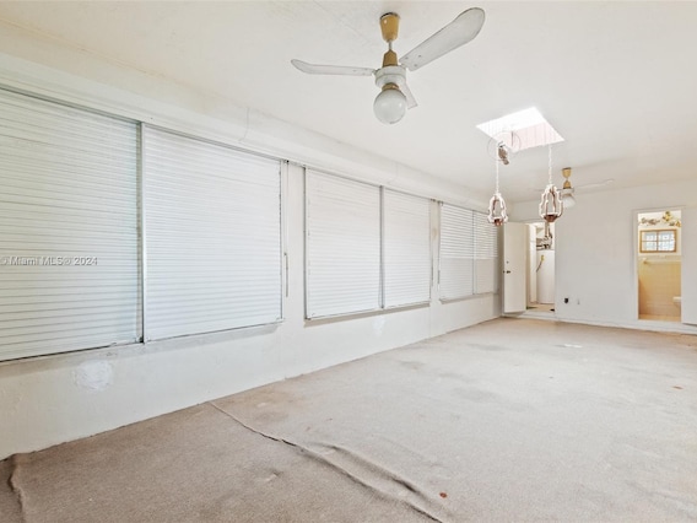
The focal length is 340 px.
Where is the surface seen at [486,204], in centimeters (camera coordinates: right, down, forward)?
(278, -116, 702)

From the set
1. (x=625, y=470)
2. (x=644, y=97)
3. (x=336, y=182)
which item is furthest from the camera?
(x=336, y=182)

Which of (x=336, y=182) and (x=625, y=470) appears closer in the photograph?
(x=625, y=470)

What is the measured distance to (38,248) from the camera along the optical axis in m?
2.09

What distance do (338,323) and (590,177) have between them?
4.77 meters

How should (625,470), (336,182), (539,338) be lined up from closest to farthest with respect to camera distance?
(625,470), (336,182), (539,338)

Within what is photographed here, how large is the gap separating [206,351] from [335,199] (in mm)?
2171

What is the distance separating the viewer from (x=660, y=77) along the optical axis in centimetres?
266

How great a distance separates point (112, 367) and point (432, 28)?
311cm

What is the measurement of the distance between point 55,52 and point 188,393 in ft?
8.56

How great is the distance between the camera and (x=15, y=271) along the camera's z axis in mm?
2009

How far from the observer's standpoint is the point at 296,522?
1532mm

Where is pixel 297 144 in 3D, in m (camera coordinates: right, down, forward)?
(-0.53, -1.21, 3.47)

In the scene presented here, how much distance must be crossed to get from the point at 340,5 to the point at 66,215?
2.18m

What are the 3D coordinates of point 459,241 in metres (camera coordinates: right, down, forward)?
(2.03, -0.37, 6.37)

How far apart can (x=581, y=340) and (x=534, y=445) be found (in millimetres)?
3867

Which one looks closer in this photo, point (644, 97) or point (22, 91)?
point (22, 91)

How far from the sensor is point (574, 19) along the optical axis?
2.01m

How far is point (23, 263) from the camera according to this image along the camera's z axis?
204 centimetres

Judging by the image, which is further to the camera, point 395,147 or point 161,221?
point 395,147

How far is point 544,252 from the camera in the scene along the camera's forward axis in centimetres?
925

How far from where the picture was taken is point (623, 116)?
3.33 metres

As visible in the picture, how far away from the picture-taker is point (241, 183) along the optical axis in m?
3.12
